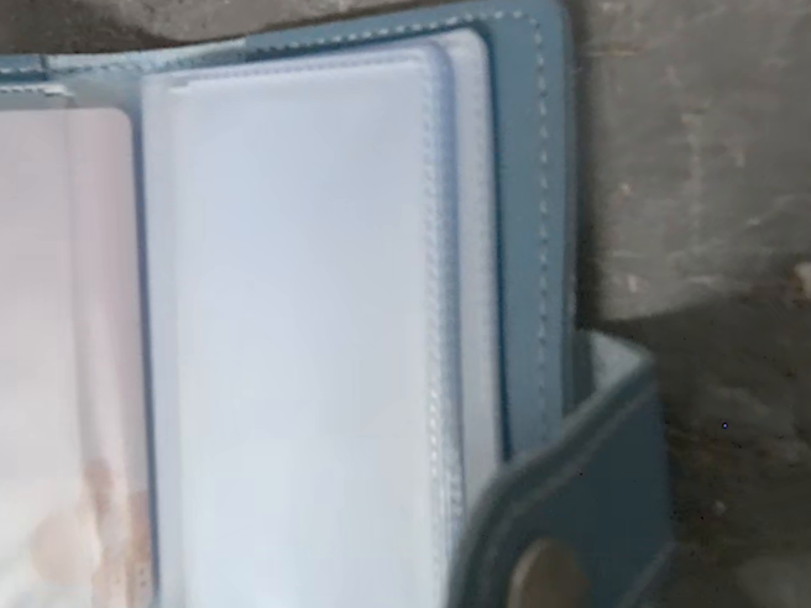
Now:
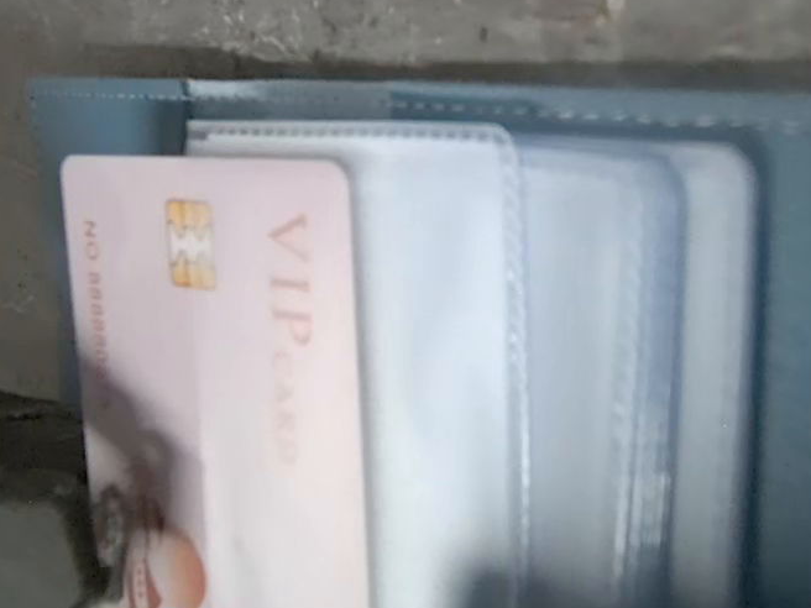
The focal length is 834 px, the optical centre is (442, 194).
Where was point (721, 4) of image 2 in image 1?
out of view
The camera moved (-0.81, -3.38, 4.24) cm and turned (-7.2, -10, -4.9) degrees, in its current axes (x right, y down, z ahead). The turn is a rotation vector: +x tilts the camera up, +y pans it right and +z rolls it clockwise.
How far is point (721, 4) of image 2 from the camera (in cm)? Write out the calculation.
Match in image 1: out of view, so can't triangulate
Depth by eye ≈ 7.6 cm
